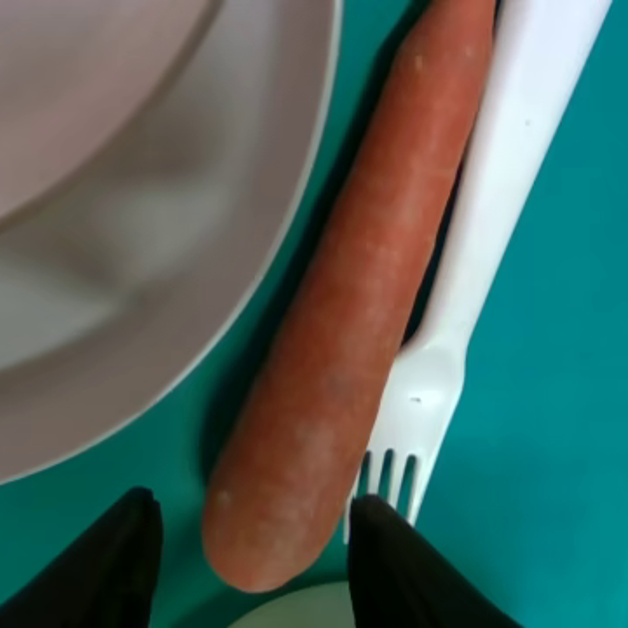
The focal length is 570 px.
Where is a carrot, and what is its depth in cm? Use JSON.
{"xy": [283, 473], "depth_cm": 11.6}
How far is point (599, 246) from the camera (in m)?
0.129
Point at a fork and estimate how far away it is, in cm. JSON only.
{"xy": [546, 28], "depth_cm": 9.7}
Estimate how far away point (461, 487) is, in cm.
15.5
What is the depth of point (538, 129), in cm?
10.5
